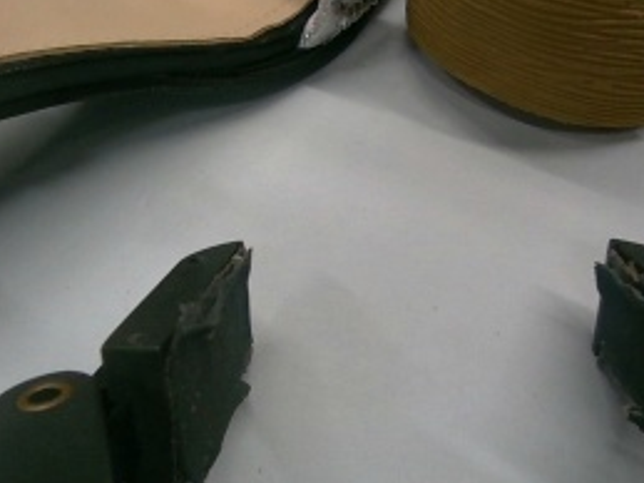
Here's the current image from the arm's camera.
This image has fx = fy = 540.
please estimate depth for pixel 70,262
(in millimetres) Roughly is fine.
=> Looks like 125 mm.
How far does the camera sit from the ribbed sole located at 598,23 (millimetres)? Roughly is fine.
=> Roughly 104 mm from the viewpoint.
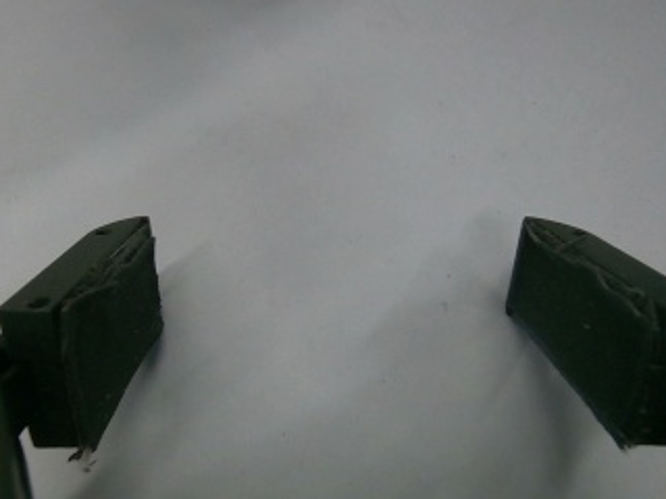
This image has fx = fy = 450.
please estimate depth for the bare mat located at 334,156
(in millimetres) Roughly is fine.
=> Looks like 121 mm.
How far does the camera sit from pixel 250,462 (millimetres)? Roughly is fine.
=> Roughly 88 mm from the viewpoint.
